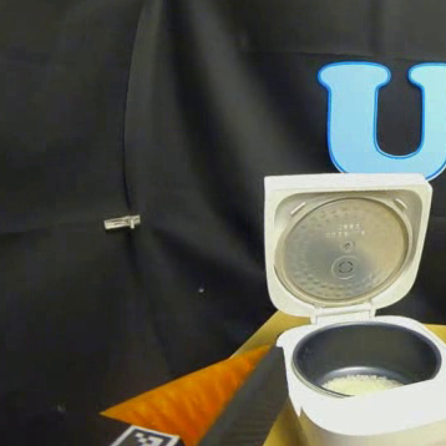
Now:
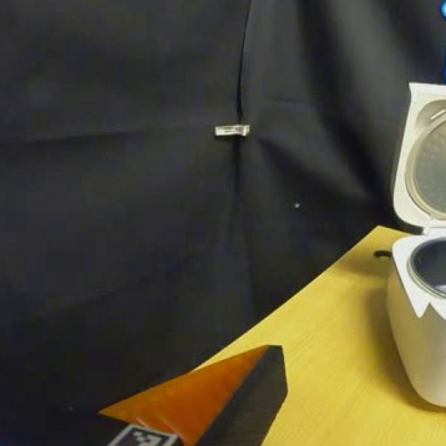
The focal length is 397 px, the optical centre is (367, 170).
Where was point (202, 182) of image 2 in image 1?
[98, 279]
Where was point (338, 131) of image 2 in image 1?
[226, 212]
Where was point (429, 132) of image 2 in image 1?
[292, 227]
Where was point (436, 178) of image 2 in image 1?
[311, 270]
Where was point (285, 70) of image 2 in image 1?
[168, 152]
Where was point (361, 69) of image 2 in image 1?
[244, 147]
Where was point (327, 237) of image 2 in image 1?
[237, 317]
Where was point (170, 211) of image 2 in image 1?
[72, 307]
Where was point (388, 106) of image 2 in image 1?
hidden
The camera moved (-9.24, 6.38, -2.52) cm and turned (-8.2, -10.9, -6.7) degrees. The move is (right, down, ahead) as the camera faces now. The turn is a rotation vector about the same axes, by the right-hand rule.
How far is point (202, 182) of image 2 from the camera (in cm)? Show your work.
In image 1: (98, 279)
Lens distortion: too large to triangulate
Depth: about 94.2 cm
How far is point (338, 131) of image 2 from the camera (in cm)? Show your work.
In image 1: (226, 212)
Lens distortion: too large to triangulate
Depth: about 102.5 cm
